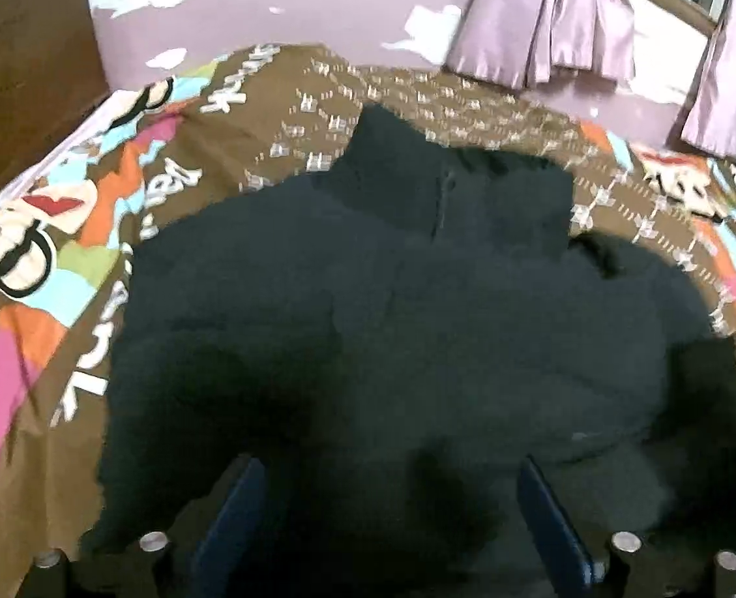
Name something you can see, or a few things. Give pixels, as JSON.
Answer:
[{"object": "bedspread", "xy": [26, 333]}]

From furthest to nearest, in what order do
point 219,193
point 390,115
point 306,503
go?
point 219,193 > point 390,115 > point 306,503

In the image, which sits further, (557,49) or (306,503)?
(557,49)

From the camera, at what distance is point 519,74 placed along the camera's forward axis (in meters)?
0.82

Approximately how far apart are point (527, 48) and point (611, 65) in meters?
0.24

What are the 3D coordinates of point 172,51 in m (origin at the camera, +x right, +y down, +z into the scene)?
(-0.533, -0.695, 0.847)

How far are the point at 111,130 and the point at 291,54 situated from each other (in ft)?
1.27

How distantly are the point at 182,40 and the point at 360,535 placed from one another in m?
1.17

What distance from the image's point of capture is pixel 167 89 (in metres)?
0.65

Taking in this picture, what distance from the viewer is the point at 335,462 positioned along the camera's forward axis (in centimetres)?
15.9

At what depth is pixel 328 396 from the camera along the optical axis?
7.25 inches

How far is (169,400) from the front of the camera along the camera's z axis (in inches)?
6.59

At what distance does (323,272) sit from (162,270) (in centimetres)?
11.0

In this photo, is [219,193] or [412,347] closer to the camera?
[412,347]

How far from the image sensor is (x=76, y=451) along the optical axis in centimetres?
20.5

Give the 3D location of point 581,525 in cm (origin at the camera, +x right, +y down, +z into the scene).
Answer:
(4.9, 5.0, 7.0)

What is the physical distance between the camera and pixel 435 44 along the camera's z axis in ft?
2.85

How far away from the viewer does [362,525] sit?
0.14 meters
